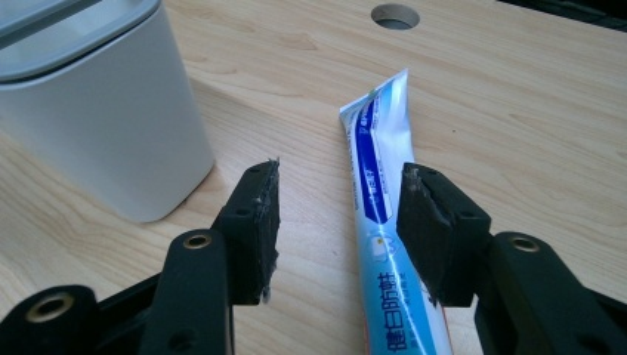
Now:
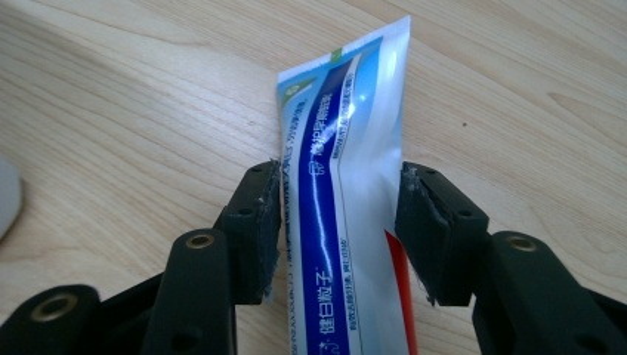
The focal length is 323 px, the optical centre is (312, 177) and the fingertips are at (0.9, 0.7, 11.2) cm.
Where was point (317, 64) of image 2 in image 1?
[360, 99]
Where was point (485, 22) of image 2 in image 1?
[464, 79]
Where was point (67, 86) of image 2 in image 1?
[230, 116]
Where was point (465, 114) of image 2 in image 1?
[454, 126]
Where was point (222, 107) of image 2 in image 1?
[311, 124]
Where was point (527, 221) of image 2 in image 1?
[499, 181]
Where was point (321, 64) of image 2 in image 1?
[364, 96]
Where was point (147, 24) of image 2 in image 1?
[269, 88]
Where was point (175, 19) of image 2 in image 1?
[283, 85]
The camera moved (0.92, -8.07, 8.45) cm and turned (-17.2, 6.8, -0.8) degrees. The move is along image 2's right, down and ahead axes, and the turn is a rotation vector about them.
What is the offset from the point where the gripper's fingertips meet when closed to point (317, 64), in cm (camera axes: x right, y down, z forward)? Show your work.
In image 1: (360, 99)
Lens distortion: small
Without the rotation = (360, 99) rotated by (17.2, -6.8, 0.8) degrees = (327, -13)
Shift in y = -13 - 64 = -77 px
Pixels from centre = -13 - 177 = -190 px
Depth = (focal length · move down - pixels from centre · move ahead) / shift = (323 · (-8.07) - (-190) · 8.45) / (-77) = (-2606.61 - (-1605.5)) / (-77) = -1001.11 / (-77) = 13.0 cm
Right of the camera = (x - centre x) · depth / focal length = (317 - 312) · 13.0 / 323 = 0.2 cm
Down from the camera = (y - centre y) · depth / focal length = (64 - 177) · 13.0 / 323 = -4.5 cm
Offset = (right, down, depth) - fingertips = (0.2, -4.5, 13.0) - (0.9, 0.7, 11.2) = (-0.7, -5.2, 1.8) cm
Between the fingers? no
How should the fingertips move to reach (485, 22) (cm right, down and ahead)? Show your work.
In image 1: (464, 79)
Lens distortion: small
Without the rotation = (464, 79) rotated by (17.2, -6.8, 0.8) degrees = (440, -30)
Shift in y = -30 - 22 = -52 px
Pixels from centre = -30 - 177 = -207 px
Depth = (focal length · move down - pixels from centre · move ahead) / shift = (323 · (-8.07) - (-207) · 8.45) / (-52) = (-2606.61 - (-1749.15)) / (-52) = -857.46 / (-52) = 16.5 cm
Right of the camera = (x - centre x) · depth / focal length = (485 - 312) · 16.5 / 323 = 8.8 cm
Down from the camera = (y - centre y) · depth / focal length = (22 - 177) · 16.5 / 323 = -7.9 cm
Offset = (right, down, depth) - fingertips = (8.8, -7.9, 16.5) - (0.9, 0.7, 11.2) = (7.9, -8.6, 5.3) cm
Between the fingers? no
